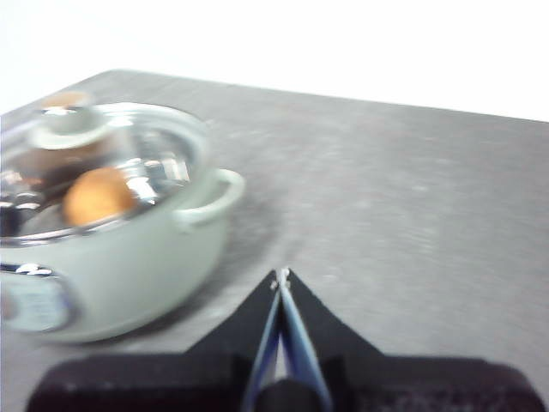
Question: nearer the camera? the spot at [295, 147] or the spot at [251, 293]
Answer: The spot at [251, 293] is the nearer one.

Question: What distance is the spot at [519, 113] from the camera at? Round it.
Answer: The depth is 69 centimetres.

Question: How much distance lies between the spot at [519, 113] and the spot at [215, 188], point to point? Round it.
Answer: ~60 centimetres

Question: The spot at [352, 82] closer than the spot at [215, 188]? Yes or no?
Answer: no

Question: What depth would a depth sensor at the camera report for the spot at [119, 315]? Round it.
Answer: 33 centimetres.

